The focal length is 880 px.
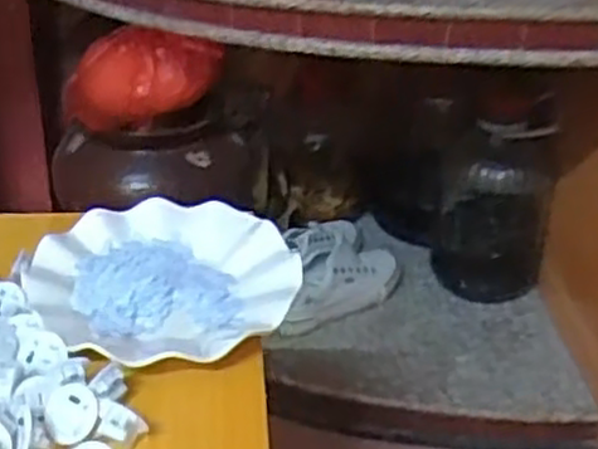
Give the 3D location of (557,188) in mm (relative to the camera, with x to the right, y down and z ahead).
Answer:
(357, -53, 1290)

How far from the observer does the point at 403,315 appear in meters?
1.330

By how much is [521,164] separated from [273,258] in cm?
72.9

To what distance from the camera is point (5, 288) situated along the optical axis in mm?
564

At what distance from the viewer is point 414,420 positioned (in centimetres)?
118.7

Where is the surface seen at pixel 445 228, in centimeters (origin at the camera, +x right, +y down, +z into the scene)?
(22.0, 0.4, 138.8)

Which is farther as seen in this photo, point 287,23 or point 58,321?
point 287,23

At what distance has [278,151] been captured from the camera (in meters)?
1.404

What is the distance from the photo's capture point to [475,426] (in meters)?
1.191

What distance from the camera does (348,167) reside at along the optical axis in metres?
1.457

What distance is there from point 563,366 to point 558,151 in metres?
0.289

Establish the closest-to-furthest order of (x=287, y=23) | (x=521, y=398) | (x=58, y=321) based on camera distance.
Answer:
(x=58, y=321), (x=287, y=23), (x=521, y=398)

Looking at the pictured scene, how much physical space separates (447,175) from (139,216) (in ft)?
2.962

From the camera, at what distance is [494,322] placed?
1.338 m

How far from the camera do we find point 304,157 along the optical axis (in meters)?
1.426

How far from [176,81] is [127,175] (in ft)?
0.493

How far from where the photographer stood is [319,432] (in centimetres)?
118.8

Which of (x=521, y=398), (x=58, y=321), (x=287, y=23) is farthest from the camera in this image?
(x=521, y=398)

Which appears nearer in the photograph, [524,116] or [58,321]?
[58,321]

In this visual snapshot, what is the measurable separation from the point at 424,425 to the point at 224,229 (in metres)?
0.635

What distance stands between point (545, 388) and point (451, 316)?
18.1 cm

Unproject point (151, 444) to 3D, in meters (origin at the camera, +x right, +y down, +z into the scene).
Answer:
(-0.083, 0.124, 0.492)

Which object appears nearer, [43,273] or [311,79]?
[43,273]
